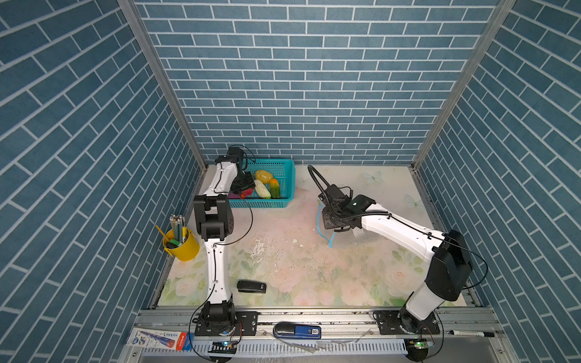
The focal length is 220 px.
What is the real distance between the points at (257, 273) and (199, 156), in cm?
69.9
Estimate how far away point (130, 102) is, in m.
0.734
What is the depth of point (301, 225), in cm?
100.2
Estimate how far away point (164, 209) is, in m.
0.913
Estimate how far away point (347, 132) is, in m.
1.103
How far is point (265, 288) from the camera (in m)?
0.819
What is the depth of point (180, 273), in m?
0.864
